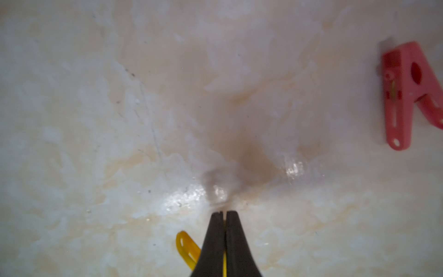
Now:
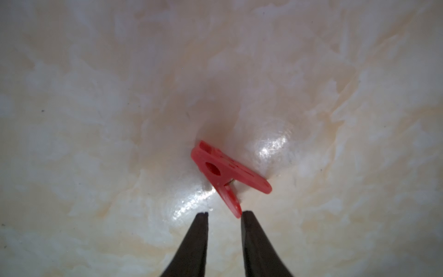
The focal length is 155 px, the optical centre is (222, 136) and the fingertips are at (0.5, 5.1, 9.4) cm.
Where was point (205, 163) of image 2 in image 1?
[411, 64]
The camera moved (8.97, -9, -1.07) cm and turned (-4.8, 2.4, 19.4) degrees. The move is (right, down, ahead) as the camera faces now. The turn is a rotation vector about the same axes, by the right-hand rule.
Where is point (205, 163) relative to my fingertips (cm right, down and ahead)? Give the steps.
Same point in image 1: (411, 64)
Lens distortion: small
Without the rotation = (411, 64) rotated by (4.8, -2.4, -19.4) degrees = (370, -8)
Disparity in y = -8 - 163 = -171 px
Pixels from centre = -8 - 136 = -144 px
Depth = (focal length * move down - pixels from centre * move ahead) / disparity = (155 * (-9) - (-144) * (-1.07)) / (-171) = (-1395 - 154.08) / (-171) = -1549.08 / (-171) = 9.1 cm
Right of the camera = (x - centre x) * depth / focal length = (205 - 222) * 9.1 / 155 = -1.0 cm
Down from the camera = (y - centre y) * depth / focal length = (163 - 136) * 9.1 / 155 = 1.6 cm
Offset = (right, down, depth) - fingertips = (-1.0, 1.6, 9.1) - (0.5, 5.1, 9.4) = (-1.5, -3.5, -0.3) cm
Between the fingers? no
